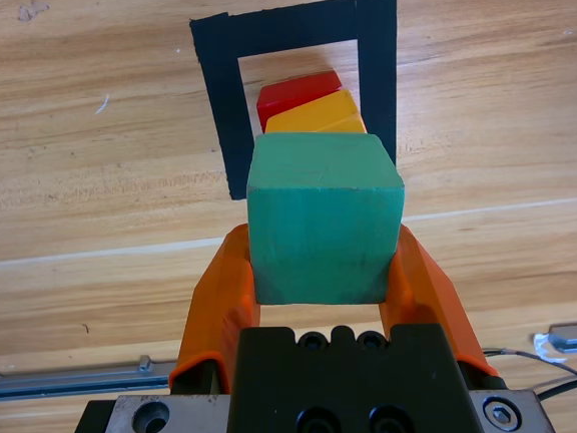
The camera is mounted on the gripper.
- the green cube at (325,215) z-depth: 10.1cm.
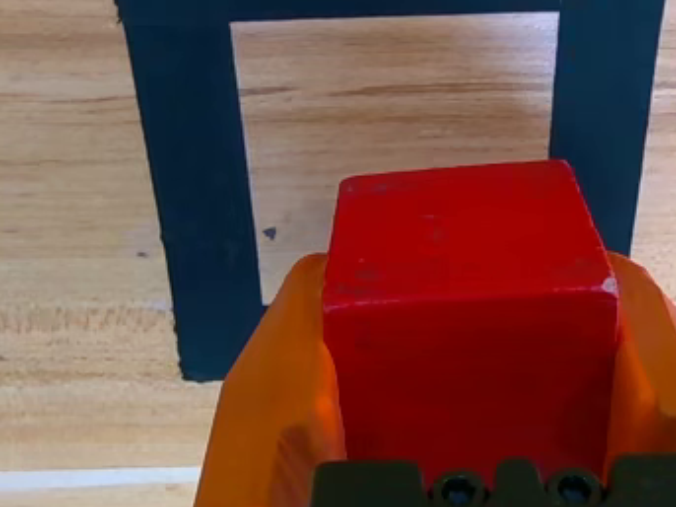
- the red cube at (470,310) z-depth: 10.3cm.
